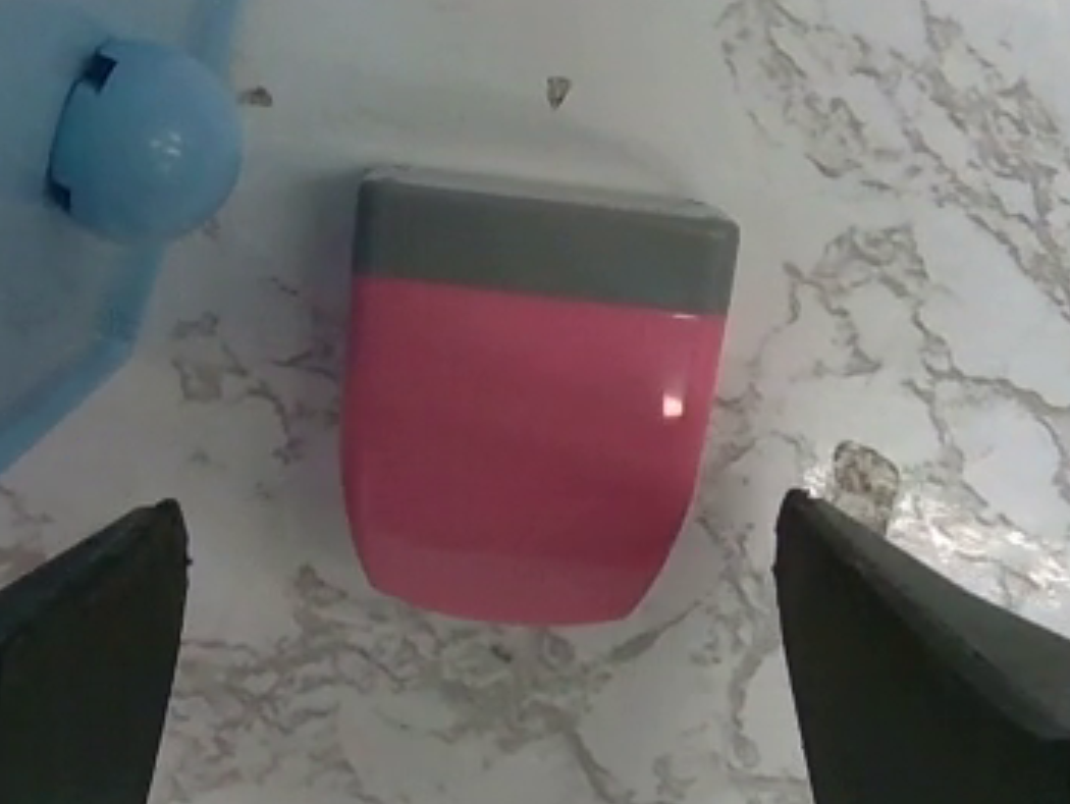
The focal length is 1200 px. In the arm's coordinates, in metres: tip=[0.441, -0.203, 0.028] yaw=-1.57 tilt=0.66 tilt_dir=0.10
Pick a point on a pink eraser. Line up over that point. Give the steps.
Pink eraser: pixel (536, 423)
Where the gripper would land: (478, 530)
Gap right in the image: about 0.008 m
Gap up in the image: about 0.016 m
Image right, in the arm's axes = (cos(yaw), sin(yaw)) = (cos(-1.57), sin(-1.57)) = (0.001, -1.000)
Image up, in the arm's axes = (-sin(yaw), cos(yaw)) = (1.000, 0.001)
Move = gap right * image right + gap up * image up = 0.008 * (0.001, -1.000) + 0.016 * (1.000, 0.001) = (0.016, -0.008) m
New position = tip + move = (0.441, -0.203) + (0.016, -0.008) = (0.457, -0.211) m
Length of the move = sqrt(0.016^2 + (-0.008)^2) = 0.018 m
Lined up to begin with (within 0.02 m)? 0.018 < 0.02, so yes
